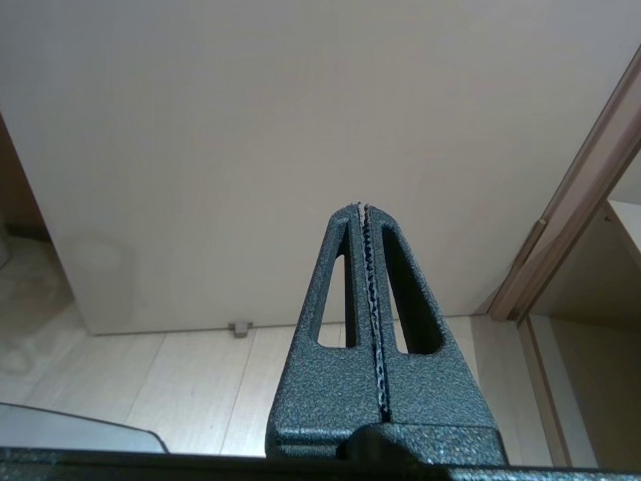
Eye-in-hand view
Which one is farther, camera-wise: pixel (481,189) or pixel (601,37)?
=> pixel (481,189)
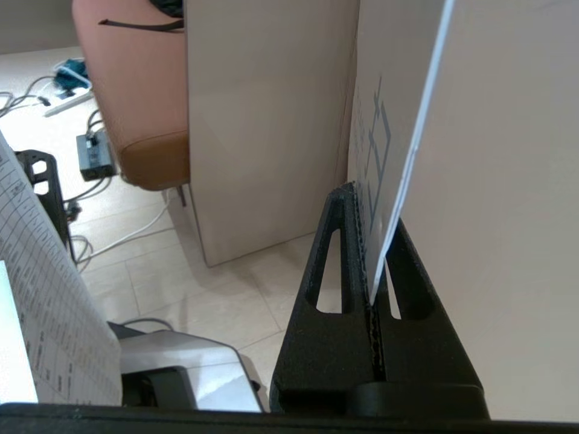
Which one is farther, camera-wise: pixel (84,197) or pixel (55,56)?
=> pixel (55,56)
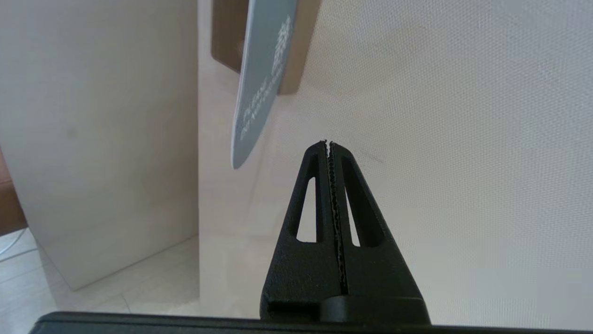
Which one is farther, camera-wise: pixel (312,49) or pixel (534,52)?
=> pixel (312,49)
